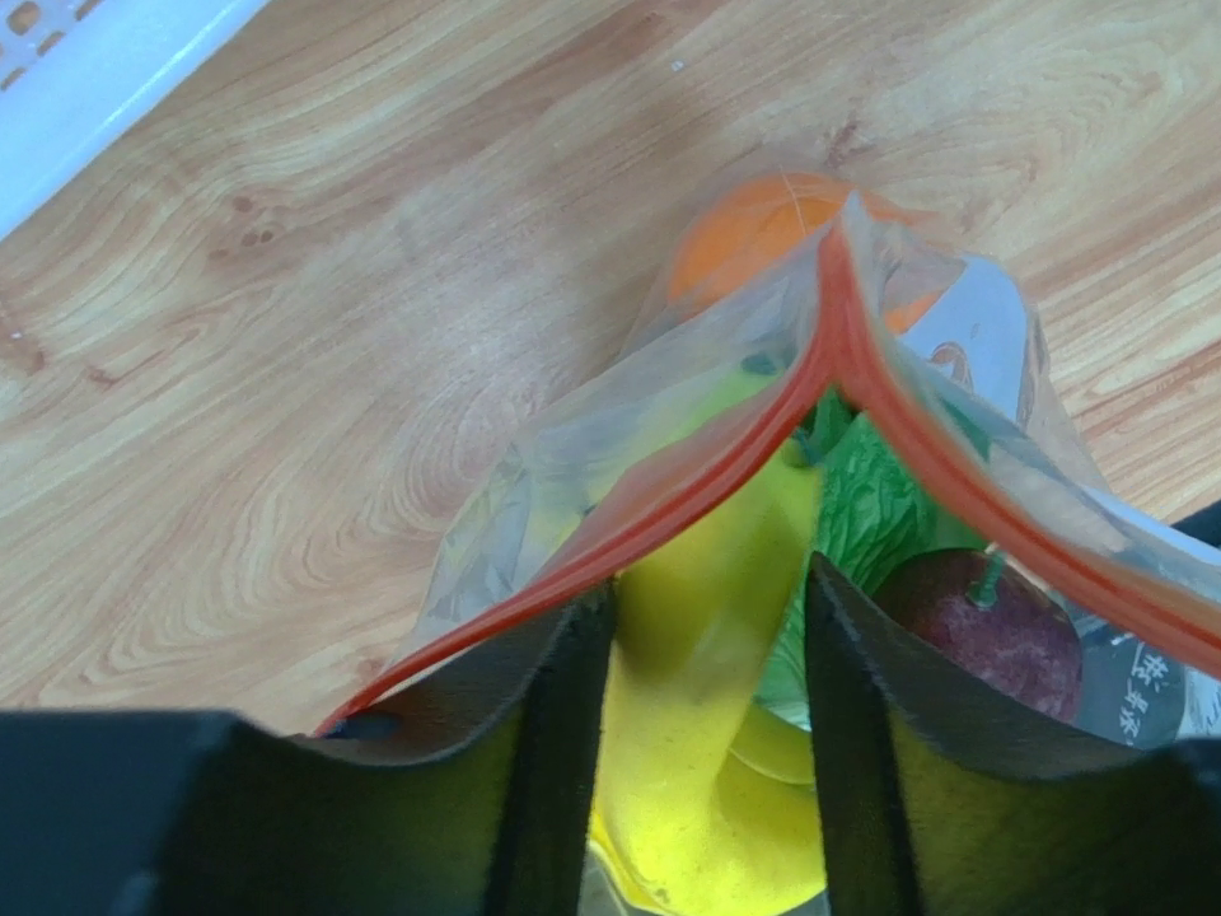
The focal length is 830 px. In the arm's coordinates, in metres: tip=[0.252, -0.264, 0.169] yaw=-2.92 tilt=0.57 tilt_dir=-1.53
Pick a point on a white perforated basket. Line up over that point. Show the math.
White perforated basket: at (26, 78)
Going straight down, the gripper lands at: (709, 571)
Error right in the image ~ -0.127 m
Error up in the image ~ 0.084 m
Image right, in the arm's axes = (cos(yaw), sin(yaw)) = (cos(-2.92), sin(-2.92)) = (-0.976, -0.220)
Image up, in the arm's axes = (-sin(yaw), cos(yaw)) = (0.220, -0.976)
Move = error right * image right + error up * image up = -0.127 * (-0.976, -0.220) + 0.084 * (0.220, -0.976) = (0.142, -0.054) m
New position = tip + move = (0.252, -0.264) + (0.142, -0.054) = (0.394, -0.318) m
Distance to move = sqrt(0.142**2 + (-0.054)**2) = 0.152 m
Already lined up (within 0.02 m)? 0.152 >= 0.02, so no
